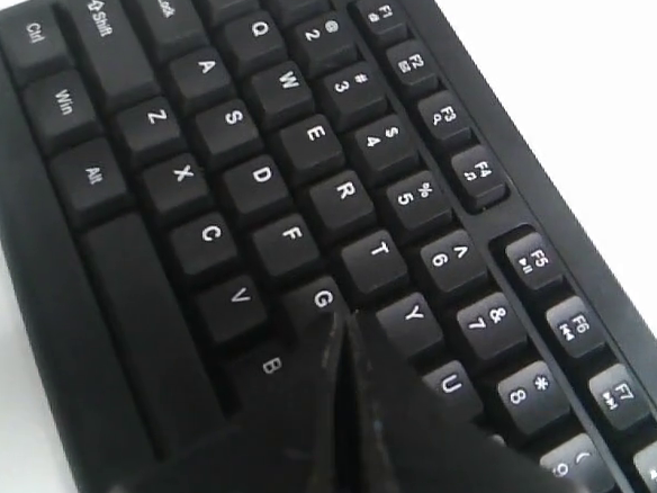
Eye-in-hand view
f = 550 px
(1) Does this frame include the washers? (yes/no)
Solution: No
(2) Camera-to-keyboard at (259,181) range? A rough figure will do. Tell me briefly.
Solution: The camera depth at the keyboard at (259,181) is 0.15 meters.
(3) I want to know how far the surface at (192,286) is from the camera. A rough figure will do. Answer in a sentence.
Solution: In this image, the depth of the surface at (192,286) is roughly 0.14 meters.
